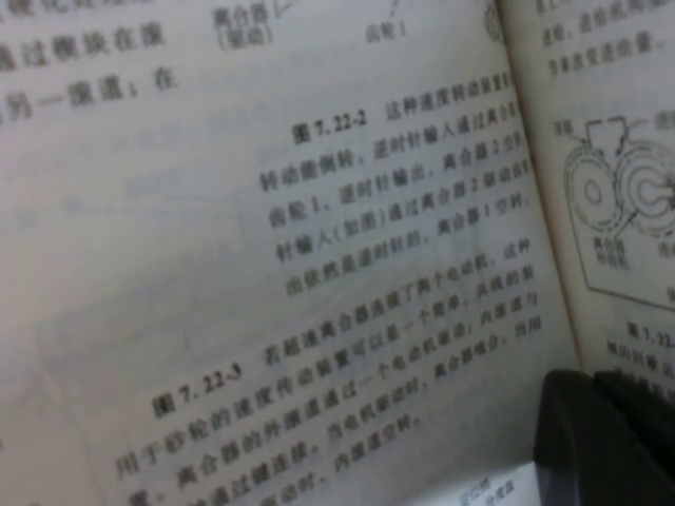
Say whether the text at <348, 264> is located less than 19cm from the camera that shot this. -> Yes.
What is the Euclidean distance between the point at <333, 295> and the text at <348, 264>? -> The distance is about 0.5cm.
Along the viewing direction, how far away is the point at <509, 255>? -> It's about 11.5cm away.
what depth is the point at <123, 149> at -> It's about 8.3cm away.
